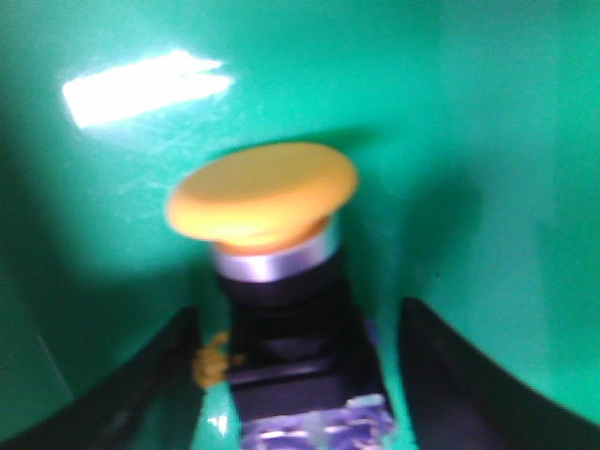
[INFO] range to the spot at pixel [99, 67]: 10 cm
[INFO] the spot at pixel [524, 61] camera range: 11 cm
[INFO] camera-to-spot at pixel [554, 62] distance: 11 cm
